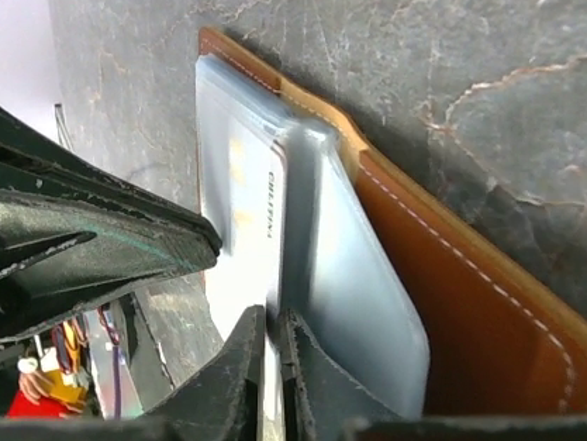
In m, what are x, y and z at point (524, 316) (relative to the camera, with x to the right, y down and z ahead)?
(0.035, 0.015, 0.085)

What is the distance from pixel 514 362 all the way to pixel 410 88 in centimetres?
5.2

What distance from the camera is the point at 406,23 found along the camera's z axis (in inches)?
4.04

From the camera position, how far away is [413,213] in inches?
4.09

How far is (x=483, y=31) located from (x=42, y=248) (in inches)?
5.24

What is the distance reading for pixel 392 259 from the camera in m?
0.112

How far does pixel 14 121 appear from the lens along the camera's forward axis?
16.3 centimetres

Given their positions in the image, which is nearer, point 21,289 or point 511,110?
point 511,110

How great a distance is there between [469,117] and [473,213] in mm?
16

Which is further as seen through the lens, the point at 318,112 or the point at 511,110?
the point at 318,112

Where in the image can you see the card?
[252,195]

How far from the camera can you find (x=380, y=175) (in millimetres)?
110

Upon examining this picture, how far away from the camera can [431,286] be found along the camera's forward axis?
0.103 metres

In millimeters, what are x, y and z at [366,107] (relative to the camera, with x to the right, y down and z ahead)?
(15, -23, 118)

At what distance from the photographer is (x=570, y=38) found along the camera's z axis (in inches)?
2.95

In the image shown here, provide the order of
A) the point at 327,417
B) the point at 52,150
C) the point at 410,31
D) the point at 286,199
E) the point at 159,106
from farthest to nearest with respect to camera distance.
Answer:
the point at 159,106, the point at 52,150, the point at 286,199, the point at 410,31, the point at 327,417

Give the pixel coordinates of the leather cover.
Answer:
(476, 324)

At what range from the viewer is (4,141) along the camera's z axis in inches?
6.13

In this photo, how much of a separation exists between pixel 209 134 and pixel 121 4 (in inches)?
6.64
